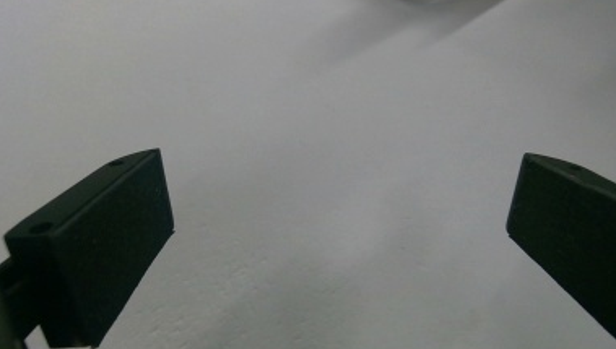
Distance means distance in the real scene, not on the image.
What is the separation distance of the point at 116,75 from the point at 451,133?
0.202m

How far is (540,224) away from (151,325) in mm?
127

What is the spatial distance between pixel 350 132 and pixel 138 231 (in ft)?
0.412

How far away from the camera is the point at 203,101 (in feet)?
0.666

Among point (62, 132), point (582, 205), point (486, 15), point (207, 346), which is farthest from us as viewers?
point (486, 15)

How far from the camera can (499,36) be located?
0.239 metres

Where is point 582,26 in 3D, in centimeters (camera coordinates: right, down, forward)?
(19.7, -10.6, 24.5)

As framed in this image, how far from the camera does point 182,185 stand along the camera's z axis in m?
0.167

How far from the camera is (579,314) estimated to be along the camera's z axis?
12.6 cm

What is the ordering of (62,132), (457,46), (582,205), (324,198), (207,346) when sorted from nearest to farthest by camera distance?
(582,205) < (207,346) < (324,198) < (62,132) < (457,46)

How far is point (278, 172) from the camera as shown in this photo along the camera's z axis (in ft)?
0.557

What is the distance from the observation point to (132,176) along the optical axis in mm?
81

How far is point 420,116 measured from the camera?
192 mm

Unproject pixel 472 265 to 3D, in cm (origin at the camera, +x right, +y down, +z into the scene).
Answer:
(6.5, 3.6, 13.9)

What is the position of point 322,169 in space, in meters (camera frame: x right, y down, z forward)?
(0.007, -0.002, 0.170)

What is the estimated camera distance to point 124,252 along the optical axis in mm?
75

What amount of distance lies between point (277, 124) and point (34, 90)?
5.94 inches

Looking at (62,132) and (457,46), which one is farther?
(457,46)

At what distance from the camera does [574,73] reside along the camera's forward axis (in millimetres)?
213

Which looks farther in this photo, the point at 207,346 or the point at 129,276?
the point at 207,346

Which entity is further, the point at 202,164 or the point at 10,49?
the point at 10,49

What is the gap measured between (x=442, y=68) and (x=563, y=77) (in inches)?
2.86

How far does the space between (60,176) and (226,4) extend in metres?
0.178
